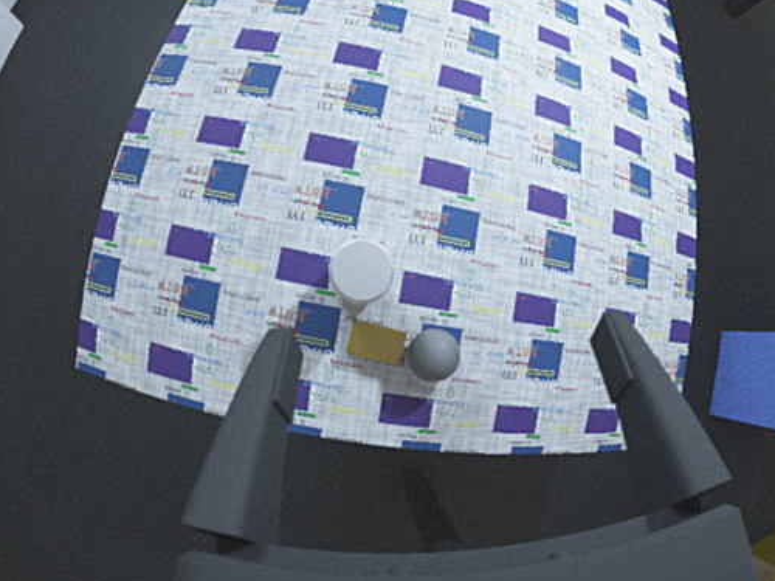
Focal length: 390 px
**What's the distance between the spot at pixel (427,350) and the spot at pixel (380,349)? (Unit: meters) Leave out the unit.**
0.064

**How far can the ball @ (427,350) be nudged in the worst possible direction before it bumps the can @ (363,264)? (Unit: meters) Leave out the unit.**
0.069

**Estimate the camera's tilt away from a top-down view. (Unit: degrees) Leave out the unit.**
7

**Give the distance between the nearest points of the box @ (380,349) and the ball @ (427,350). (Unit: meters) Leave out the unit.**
0.006

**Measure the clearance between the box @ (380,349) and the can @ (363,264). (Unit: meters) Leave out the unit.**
0.020

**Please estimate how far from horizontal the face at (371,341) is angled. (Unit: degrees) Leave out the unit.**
0

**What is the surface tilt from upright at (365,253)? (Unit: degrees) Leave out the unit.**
90

